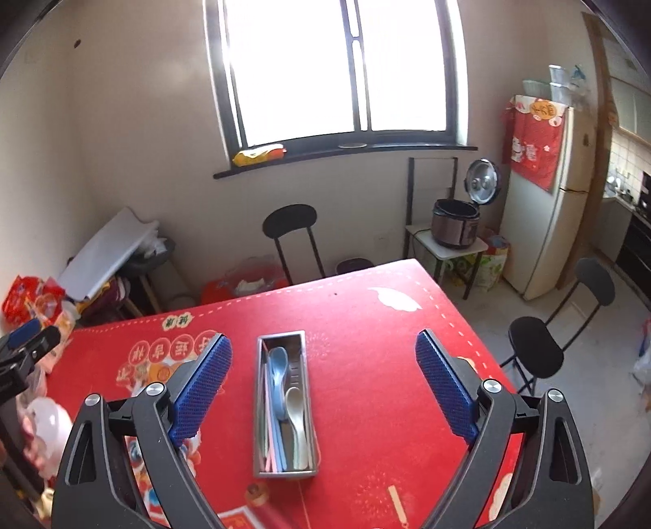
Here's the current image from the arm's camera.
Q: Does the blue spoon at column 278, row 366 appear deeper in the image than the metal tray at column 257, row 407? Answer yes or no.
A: yes
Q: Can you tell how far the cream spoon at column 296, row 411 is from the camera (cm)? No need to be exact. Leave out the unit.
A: 39
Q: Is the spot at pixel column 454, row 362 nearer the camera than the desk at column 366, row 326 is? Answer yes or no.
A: yes
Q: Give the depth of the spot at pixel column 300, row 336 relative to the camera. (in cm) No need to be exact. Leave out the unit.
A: 50
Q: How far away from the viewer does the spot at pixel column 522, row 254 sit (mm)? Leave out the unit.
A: 1331
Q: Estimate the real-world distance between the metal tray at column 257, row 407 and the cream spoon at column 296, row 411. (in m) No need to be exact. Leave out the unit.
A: 0.07
